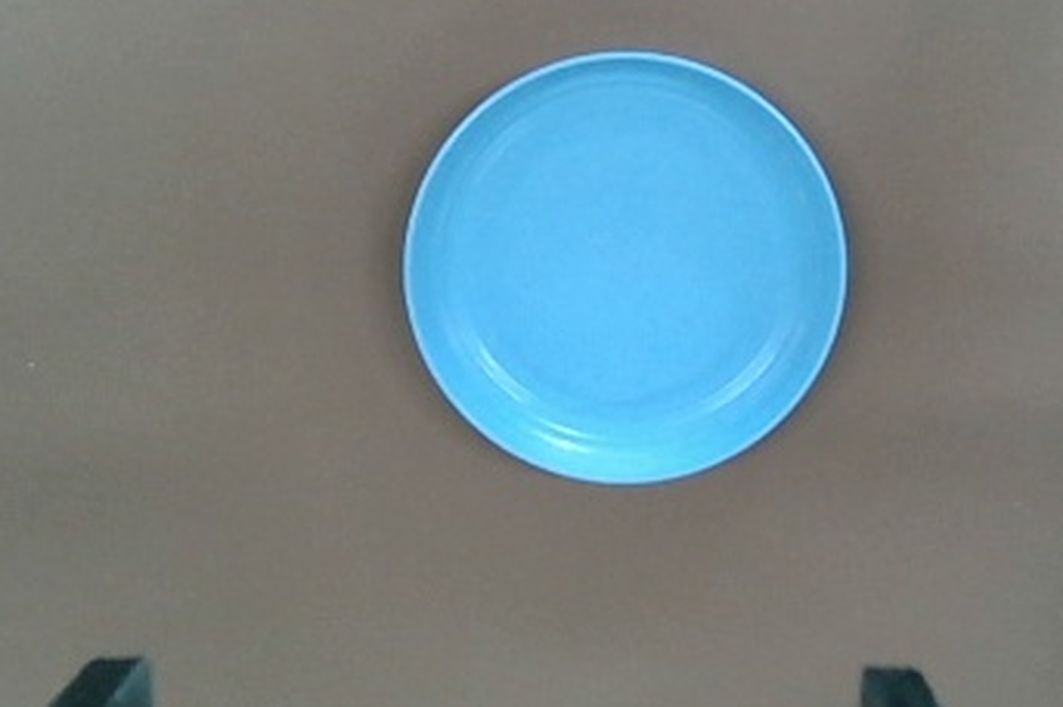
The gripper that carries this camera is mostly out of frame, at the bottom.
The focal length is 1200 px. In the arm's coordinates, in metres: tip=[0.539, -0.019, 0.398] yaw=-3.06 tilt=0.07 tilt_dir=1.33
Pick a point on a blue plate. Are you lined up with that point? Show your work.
Blue plate: pixel (627, 224)
Spot straight below the gripper: (584, 231)
Offset right in the image ≈ 0.020 m
Offset up in the image ≈ 0.003 m
Image right, in the arm's axes = (cos(yaw), sin(yaw)) = (cos(-3.06), sin(-3.06)) = (-0.997, -0.082)
Image up, in the arm's axes = (-sin(yaw), cos(yaw)) = (0.082, -0.997)
Move = offset right × image right + offset up × image up = 0.020 × (-0.997, -0.082) + 0.003 × (0.082, -0.997) = (-0.020, -0.005) m
Goal = tip + move = (0.539, -0.019) + (-0.020, -0.005) = (0.519, -0.024) m
Length of the move = √((-0.020)² + (-0.005)²) = 0.021 m
Lined up (within 0.02 m)? 0.021 ≥ 0.02, so no
